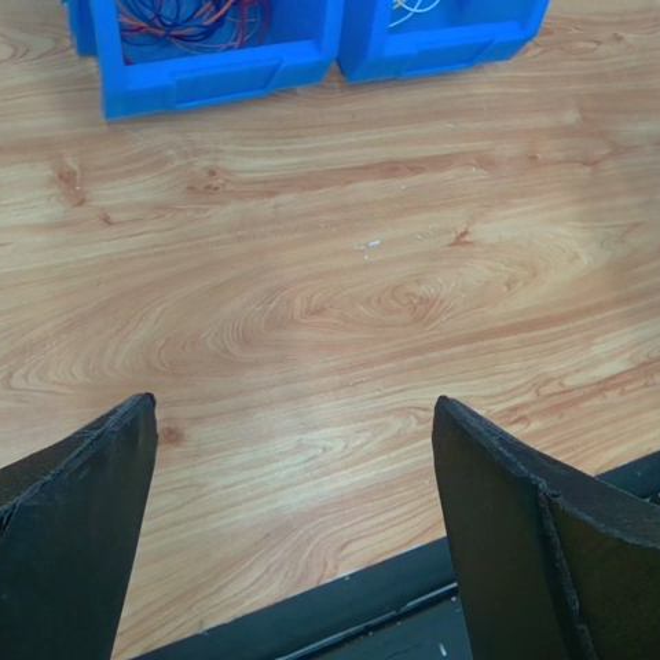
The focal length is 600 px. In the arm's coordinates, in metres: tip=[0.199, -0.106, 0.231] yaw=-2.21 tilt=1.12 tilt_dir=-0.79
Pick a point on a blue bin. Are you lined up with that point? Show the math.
Blue bin: pixel (172, 79)
Spot straight below the gripper: (181, 440)
Error right in the picture ≈ -0.025 m
Error up in the picture ≈ 0.207 m
Picture right, in the arm's axes = (cos(yaw), sin(yaw)) = (cos(-2.21), sin(-2.21)) = (-0.597, -0.803)
Picture up, in the arm's axes = (-sin(yaw), cos(yaw)) = (0.803, -0.597)
Move = error right × picture right + error up × picture up = -0.025 × (-0.597, -0.803) + 0.207 × (0.803, -0.597) = (0.181, -0.104) m
Goal = tip + move = (0.199, -0.106) + (0.181, -0.104) = (0.380, -0.210) m
Distance to move = √(0.181² + (-0.104)²) = 0.209 m
Lined up (within 0.02 m)? 0.209 ≥ 0.02, so no
